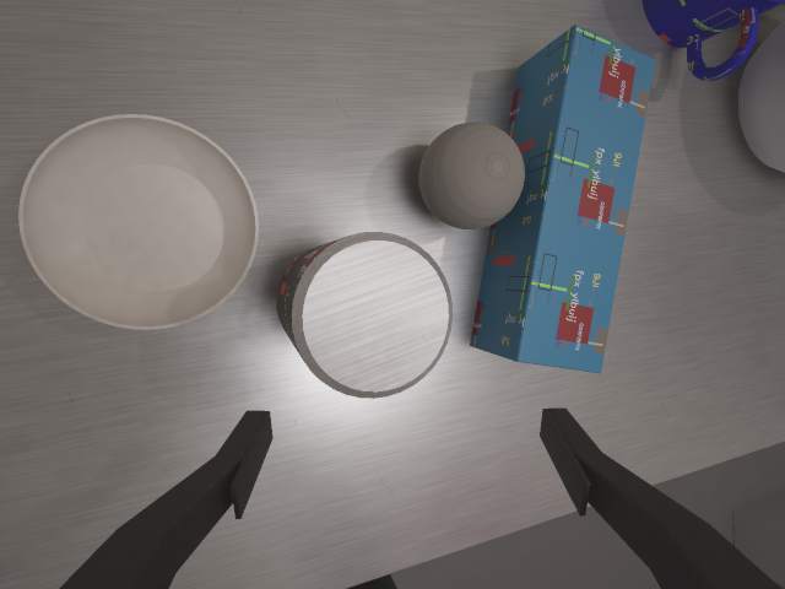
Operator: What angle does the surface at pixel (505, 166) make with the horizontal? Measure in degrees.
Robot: 10
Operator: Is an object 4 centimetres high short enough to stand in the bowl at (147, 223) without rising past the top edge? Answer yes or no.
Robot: No.
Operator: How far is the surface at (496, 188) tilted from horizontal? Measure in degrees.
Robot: 22
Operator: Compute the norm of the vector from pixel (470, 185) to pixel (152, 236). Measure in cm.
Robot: 19
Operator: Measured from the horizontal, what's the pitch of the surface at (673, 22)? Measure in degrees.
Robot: 88
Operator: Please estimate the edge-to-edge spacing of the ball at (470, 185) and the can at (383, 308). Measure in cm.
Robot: 5
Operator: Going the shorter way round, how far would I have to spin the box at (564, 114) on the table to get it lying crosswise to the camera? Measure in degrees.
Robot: 79
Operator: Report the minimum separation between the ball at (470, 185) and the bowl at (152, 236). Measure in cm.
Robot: 10
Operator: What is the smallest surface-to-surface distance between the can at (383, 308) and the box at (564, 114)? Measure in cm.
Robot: 7
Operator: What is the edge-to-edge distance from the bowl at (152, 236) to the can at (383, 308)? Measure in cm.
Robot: 2
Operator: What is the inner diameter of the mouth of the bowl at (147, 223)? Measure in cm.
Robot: 11
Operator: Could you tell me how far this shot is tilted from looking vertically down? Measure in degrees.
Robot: 18
